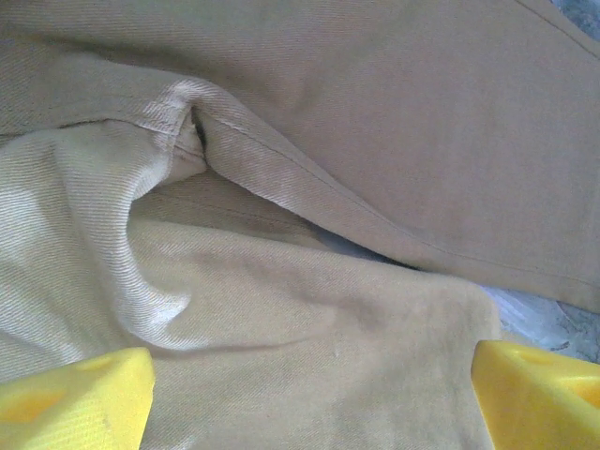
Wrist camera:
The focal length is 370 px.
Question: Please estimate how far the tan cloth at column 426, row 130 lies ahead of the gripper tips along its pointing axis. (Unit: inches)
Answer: 7.5 inches

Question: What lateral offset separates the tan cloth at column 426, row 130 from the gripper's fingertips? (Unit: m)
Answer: right: 0.081 meters

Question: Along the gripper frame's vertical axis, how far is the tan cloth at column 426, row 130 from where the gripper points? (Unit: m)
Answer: up: 0.021 meters

